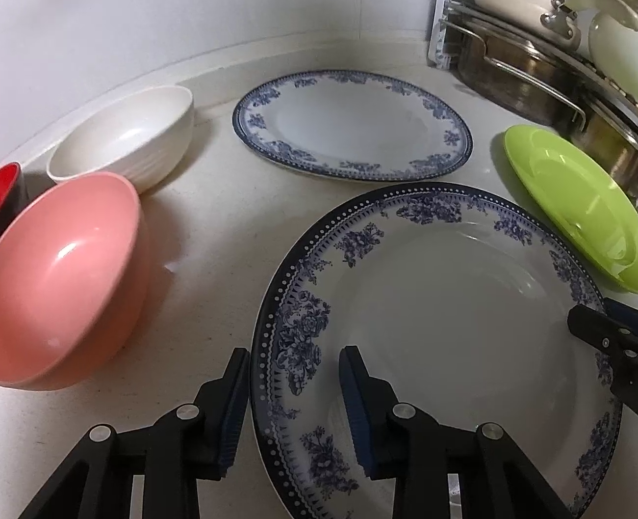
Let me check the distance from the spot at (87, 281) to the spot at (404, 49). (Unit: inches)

18.4 in

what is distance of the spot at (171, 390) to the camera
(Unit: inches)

4.7 in

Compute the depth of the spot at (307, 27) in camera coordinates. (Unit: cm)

27.7 cm

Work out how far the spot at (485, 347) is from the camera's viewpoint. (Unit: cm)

12.7 cm

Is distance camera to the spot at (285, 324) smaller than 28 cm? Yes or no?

yes

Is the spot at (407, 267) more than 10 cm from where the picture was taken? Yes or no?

yes

